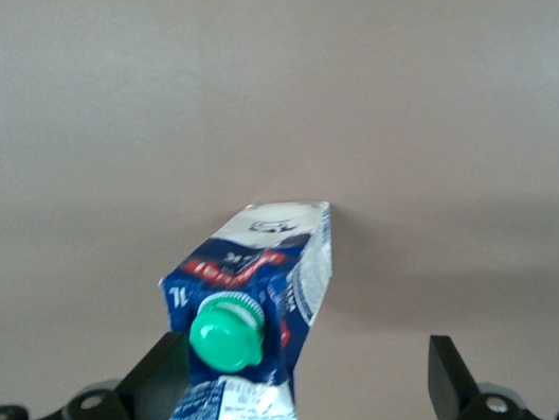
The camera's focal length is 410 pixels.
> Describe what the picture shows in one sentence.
A blue and white one-litre carton with a green screw cap is on a plain beige surface, with two dark gripper fingers at the bottom of the view.
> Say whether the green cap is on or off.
The green cap is on.
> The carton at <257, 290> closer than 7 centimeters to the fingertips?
yes
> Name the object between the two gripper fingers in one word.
Carton
